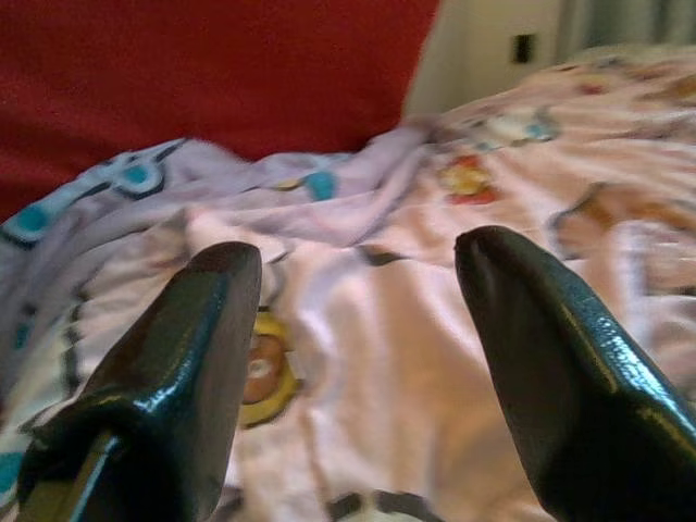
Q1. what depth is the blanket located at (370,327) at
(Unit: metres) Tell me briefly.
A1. About 0.290 m.

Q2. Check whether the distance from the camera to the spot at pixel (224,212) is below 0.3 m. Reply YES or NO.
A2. NO.

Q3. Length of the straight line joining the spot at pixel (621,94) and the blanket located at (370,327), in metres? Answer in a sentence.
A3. I'd say 0.863 m.

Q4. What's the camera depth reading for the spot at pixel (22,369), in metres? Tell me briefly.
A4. Approximately 0.301 m.

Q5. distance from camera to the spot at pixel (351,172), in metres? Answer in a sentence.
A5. That's 0.535 m.

